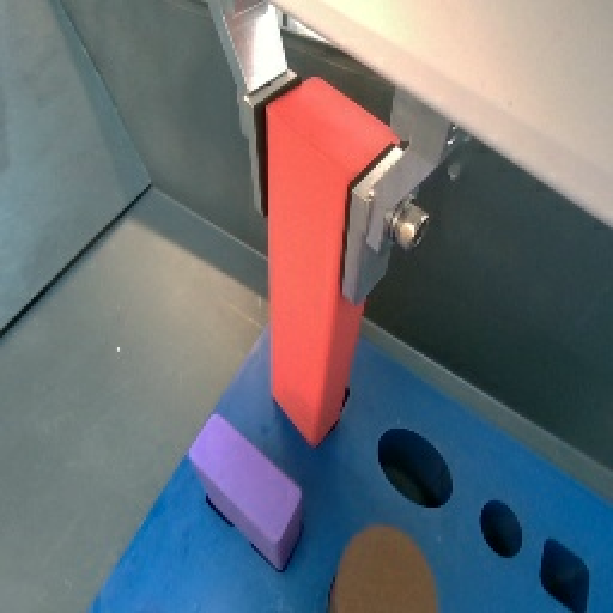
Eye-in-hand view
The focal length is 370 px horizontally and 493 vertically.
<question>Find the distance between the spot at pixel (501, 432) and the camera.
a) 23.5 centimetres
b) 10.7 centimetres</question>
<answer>a) 23.5 centimetres</answer>
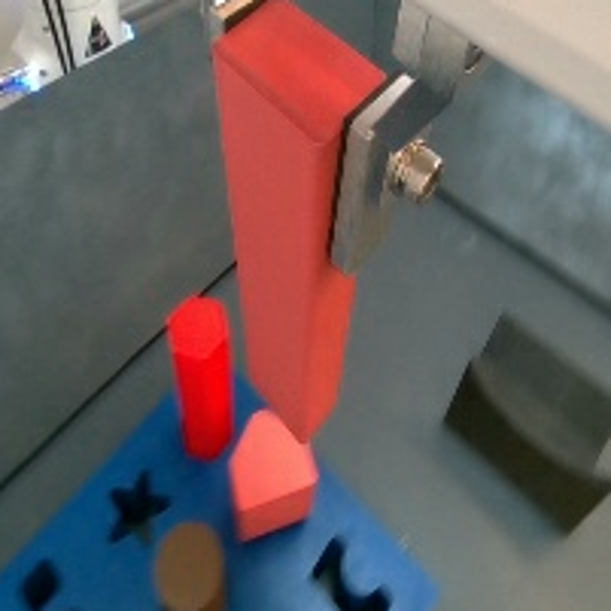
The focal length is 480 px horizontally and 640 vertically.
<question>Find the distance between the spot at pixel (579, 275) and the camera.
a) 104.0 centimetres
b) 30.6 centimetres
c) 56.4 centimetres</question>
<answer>c) 56.4 centimetres</answer>
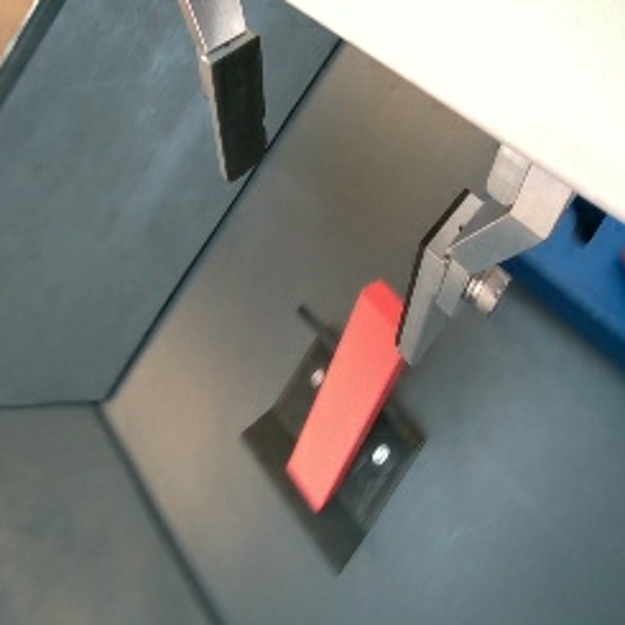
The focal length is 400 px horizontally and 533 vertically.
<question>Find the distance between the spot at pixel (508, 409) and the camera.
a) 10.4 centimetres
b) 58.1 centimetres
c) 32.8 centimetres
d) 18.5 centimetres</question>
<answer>c) 32.8 centimetres</answer>
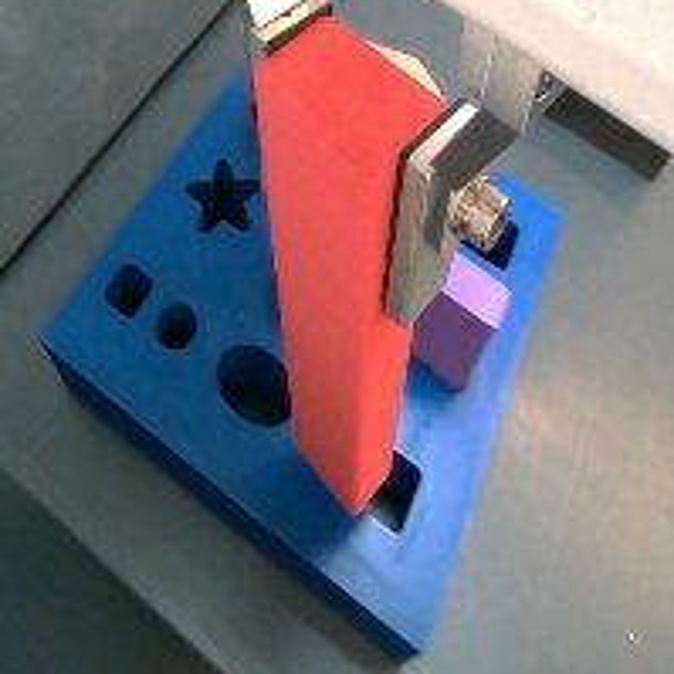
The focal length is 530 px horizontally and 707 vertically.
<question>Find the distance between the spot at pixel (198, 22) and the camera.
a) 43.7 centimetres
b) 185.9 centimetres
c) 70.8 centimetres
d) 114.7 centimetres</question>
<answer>a) 43.7 centimetres</answer>
